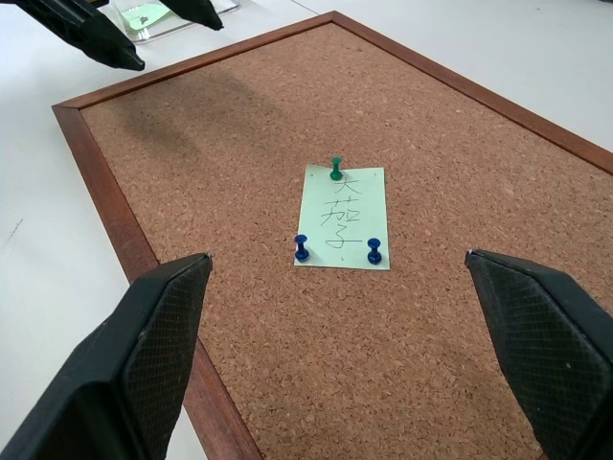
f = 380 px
camera to the green note at pixel (341, 219) distance pls
[A] 0.216 m
[B] 0.332 m
[C] 0.140 m
[D] 0.091 m
Answer:
A
gripper aperture needed for the green note at pixel (341, 219)?
[A] 0.080 m
[B] 0.205 m
[C] 0.128 m
[D] 0.050 m
Answer:
D
